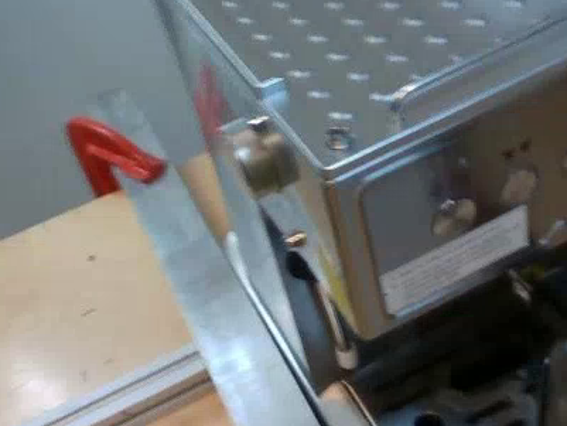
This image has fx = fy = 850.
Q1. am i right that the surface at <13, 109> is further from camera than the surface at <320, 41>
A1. yes

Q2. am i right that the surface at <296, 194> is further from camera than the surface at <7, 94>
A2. no

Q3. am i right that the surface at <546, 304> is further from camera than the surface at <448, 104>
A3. yes

